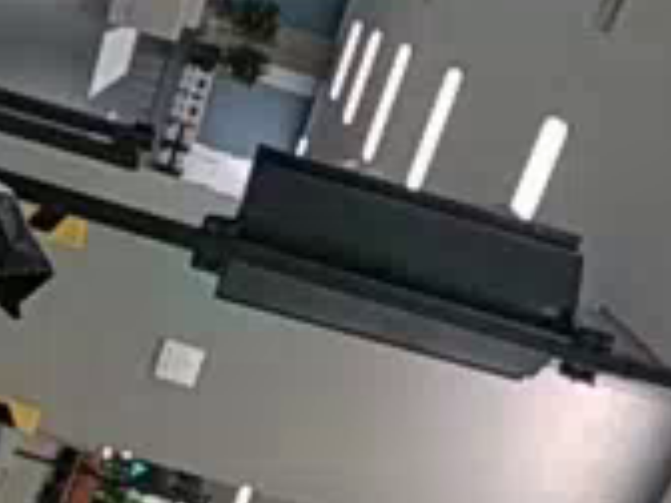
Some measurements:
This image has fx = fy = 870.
Camera-to-surface at x=77, y=141 range in m? Round it.
=> 2.2 meters
How far away does the surface at x=589, y=5 sit from the point where this was shot in m? Round it.
=> 4.2 meters
Checking: how far is the surface at x=541, y=421 from my camera right now in m? Round it.
=> 2.5 meters
In this picture, how far from the camera is the surface at x=461, y=357 in m? Round it.
=> 1.8 meters
Report the depth value at the surface at x=525, y=481. [m] Round it.
=> 2.6 meters
the depth at the surface at x=297, y=53 in m? Round it.
=> 9.9 meters
What's the depth to the surface at x=661, y=57 in m? Round it.
=> 3.4 meters
Please compute the straight-line distance between the surface at x=461, y=357 and the surface at x=525, y=481. [m] Round it.
=> 0.9 meters
